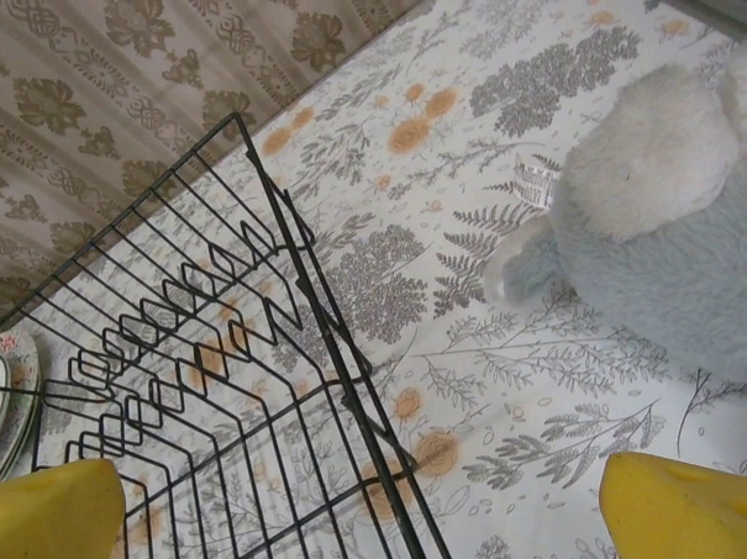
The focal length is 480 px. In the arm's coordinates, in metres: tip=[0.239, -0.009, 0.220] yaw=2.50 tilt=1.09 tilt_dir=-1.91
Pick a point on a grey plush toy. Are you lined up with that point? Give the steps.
Grey plush toy: at (643, 225)
Going straight down, the gripper lands at: (565, 550)
Error right in the picture: about 0.077 m
Error up in the picture: about 0.110 m
Picture right, in the arm's axes = (cos(yaw), sin(yaw)) = (cos(2.50), sin(2.50)) = (-0.801, 0.598)
Picture up, in the arm's axes = (-sin(yaw), cos(yaw)) = (-0.598, -0.801)
Move = error right * picture right + error up * picture up = 0.077 * (-0.801, 0.598) + 0.110 * (-0.598, -0.801) = (-0.127, -0.042) m
New position = tip + move = (0.239, -0.009) + (-0.127, -0.042) = (0.112, -0.051) m
Length of the move = sqrt((-0.127)^2 + (-0.042)^2) = 0.134 m
Lined up (within 0.02 m)? 0.134 >= 0.02, so no
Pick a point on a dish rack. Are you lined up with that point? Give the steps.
Dish rack: at (246, 434)
Going straight down, the gripper lands at: (565, 550)
Error right in the picture: about -0.223 m
Error up in the picture: about 0.096 m
Picture right, in the arm's axes = (cos(yaw), sin(yaw)) = (cos(2.50), sin(2.50)) = (-0.801, 0.598)
Picture up, in the arm's axes = (-sin(yaw), cos(yaw)) = (-0.598, -0.801)
Move = error right * picture right + error up * picture up = -0.223 * (-0.801, 0.598) + 0.096 * (-0.598, -0.801) = (0.121, -0.210) m
New position = tip + move = (0.239, -0.009) + (0.121, -0.210) = (0.360, -0.219) m
Length of the move = sqrt(0.121^2 + (-0.210)^2) = 0.242 m
Lined up (within 0.02 m)? 0.242 >= 0.02, so no
